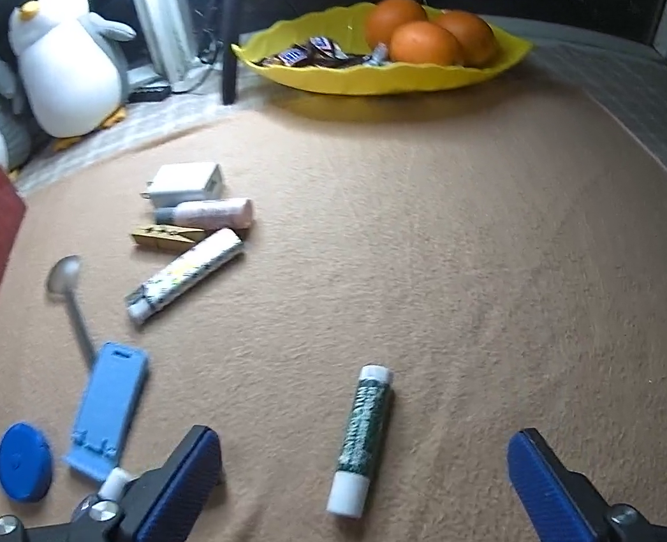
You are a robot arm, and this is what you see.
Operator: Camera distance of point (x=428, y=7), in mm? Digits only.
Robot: 398
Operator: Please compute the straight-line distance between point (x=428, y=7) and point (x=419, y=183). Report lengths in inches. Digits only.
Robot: 12
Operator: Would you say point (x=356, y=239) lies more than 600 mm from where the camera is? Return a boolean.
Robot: false
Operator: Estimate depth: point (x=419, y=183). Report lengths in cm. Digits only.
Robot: 28
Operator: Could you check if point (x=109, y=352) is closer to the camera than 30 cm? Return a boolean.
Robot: true
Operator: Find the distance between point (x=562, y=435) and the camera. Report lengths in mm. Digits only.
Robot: 162
